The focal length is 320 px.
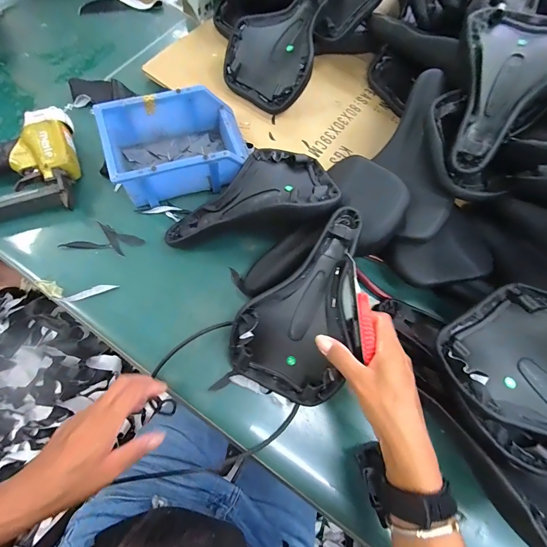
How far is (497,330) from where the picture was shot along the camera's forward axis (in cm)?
33.2

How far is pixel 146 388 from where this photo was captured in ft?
1.087

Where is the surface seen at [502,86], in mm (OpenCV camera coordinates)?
(250, -205, 351)

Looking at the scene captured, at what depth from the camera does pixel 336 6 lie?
19.74 inches

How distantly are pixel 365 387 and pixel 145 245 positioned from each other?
32.0 cm

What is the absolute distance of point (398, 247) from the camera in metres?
0.398

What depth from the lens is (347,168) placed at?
41.1 centimetres

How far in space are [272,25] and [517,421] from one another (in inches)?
23.09

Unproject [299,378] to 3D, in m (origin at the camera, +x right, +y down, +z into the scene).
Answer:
(0.030, 0.118, 0.359)

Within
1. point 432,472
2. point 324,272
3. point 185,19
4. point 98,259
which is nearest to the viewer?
point 432,472

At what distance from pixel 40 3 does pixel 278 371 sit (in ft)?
2.494

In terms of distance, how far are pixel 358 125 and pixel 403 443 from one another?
450 millimetres

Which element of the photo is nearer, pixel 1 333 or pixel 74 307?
pixel 74 307

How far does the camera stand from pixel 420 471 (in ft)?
0.841

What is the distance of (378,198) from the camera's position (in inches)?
14.83

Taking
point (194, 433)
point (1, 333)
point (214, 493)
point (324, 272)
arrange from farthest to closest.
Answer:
point (1, 333) → point (194, 433) → point (214, 493) → point (324, 272)

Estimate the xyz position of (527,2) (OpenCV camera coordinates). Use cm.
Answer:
(33.2, -35.3, 41.8)

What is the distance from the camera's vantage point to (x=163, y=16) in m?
0.577

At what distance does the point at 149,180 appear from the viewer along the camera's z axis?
0.392m

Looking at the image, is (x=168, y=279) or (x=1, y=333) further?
(x=1, y=333)

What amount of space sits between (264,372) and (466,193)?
308 mm

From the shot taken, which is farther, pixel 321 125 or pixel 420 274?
pixel 321 125

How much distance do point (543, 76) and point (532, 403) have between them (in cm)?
33.4
